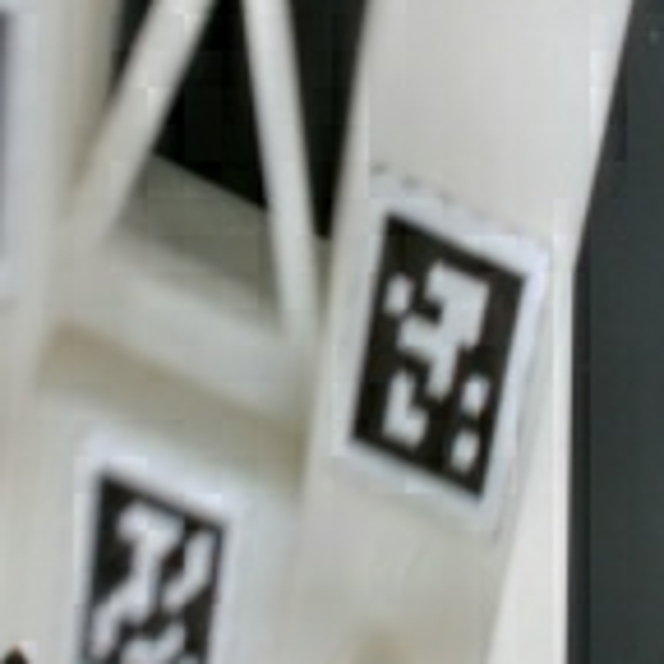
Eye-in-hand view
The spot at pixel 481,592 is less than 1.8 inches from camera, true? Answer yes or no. no
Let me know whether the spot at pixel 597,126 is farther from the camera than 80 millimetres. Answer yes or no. yes
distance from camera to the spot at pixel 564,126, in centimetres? roughly 10.1 centimetres
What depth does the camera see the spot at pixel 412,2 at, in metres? roughly 0.099 metres
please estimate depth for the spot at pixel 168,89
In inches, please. roughly 4.2 inches
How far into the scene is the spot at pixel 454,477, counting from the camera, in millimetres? roughly 109 millimetres
